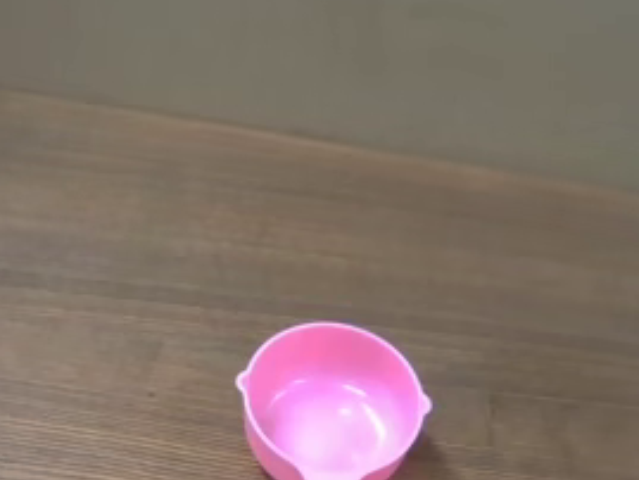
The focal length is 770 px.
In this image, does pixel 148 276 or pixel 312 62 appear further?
pixel 312 62

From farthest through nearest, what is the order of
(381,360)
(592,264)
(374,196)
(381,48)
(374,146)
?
(374,146)
(381,48)
(374,196)
(592,264)
(381,360)

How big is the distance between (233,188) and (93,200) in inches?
3.69

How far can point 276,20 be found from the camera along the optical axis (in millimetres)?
585

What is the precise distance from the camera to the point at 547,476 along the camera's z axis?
0.339m

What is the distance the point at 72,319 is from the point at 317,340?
0.131m

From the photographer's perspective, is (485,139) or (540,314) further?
(485,139)

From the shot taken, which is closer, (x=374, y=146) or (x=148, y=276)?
(x=148, y=276)

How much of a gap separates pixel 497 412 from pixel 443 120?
0.303 meters

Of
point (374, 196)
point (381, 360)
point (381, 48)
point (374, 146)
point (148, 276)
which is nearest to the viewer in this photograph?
point (381, 360)

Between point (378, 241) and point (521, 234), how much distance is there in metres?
0.108

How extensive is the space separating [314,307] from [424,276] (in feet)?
0.263

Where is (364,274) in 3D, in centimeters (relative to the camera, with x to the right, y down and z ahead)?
(2.7, 2.0, 46.1)

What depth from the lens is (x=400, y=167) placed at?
23.55 inches

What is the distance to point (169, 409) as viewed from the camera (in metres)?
0.342

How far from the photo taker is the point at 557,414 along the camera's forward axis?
0.374m

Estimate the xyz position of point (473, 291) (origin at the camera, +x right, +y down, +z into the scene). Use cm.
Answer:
(9.3, 3.1, 46.2)

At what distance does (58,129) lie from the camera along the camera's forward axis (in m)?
0.570

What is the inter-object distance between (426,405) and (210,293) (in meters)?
0.155

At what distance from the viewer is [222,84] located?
0.616 meters

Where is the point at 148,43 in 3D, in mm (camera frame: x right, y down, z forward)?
(-132, -153, 604)

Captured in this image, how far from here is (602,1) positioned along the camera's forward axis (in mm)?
557

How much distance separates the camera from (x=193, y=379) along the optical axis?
14.25 inches
